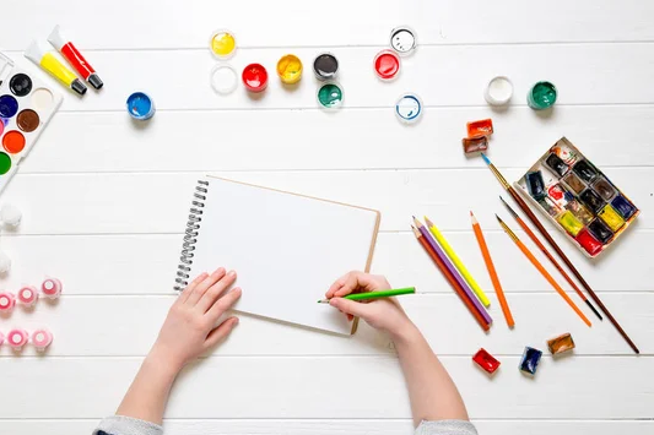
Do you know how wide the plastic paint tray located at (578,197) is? 0.09 metres
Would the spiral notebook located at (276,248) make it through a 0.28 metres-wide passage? Yes
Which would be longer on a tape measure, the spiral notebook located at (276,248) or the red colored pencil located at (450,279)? The spiral notebook
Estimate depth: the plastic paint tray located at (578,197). 1.26 metres
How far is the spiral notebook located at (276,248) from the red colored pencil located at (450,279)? 0.23 metres
